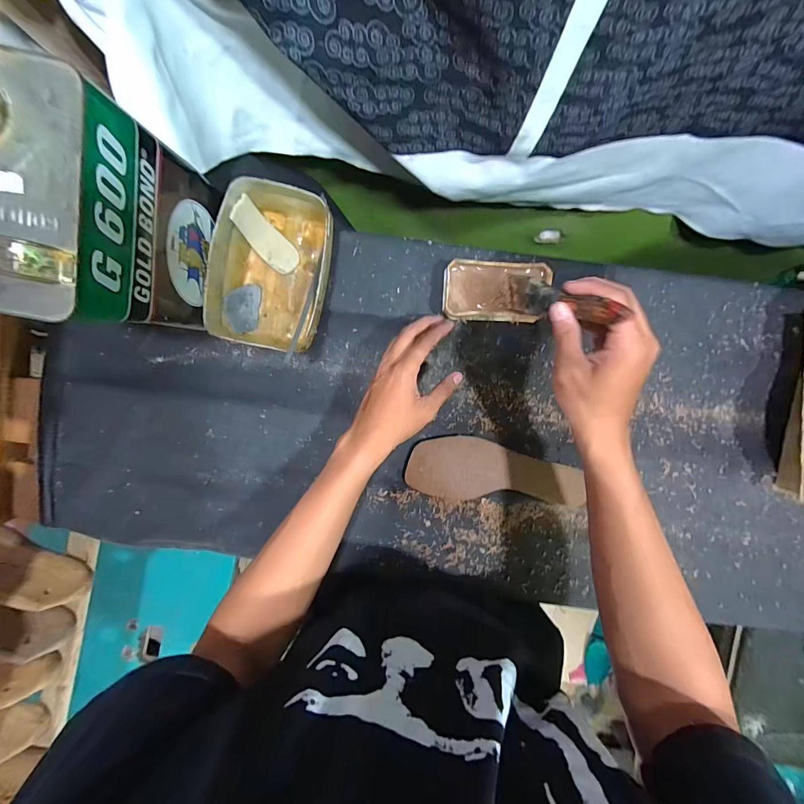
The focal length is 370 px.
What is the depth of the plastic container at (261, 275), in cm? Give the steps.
Opposite edges: (285, 184), (253, 346)
Actual size across the view ≈ 20.2 cm
Apparent size = √((285 - 253)² + (346 - 184)²) = 165 px
Distance from the camera = focal length · actual size / apparent size = 370 · 20.2 / 165 = 45.3 cm
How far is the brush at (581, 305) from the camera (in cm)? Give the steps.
Opposite edges: (509, 283), (628, 316)
Actual size across the view ≈ 11.4 cm
Apparent size = √((628 - 509)² + (316 - 283)²) = 123 px
Distance from the camera = focal length · actual size / apparent size = 370 · 11.4 / 123 = 34.3 cm
